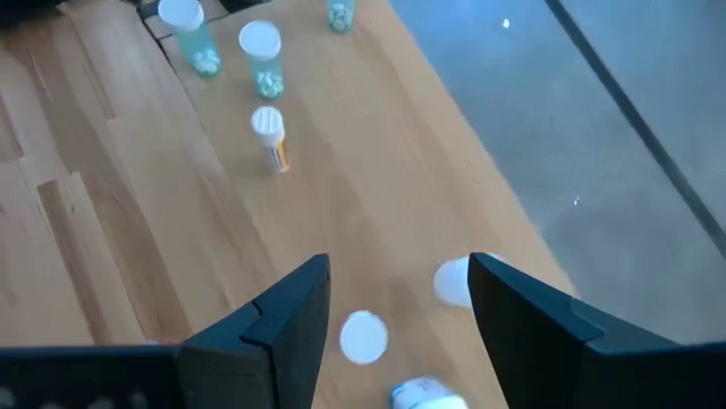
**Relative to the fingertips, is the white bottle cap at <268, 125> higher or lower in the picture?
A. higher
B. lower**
A

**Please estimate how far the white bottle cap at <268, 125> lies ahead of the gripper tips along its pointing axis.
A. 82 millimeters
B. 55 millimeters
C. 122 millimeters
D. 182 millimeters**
C

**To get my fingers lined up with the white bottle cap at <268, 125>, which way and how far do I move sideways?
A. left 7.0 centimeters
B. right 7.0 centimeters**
A

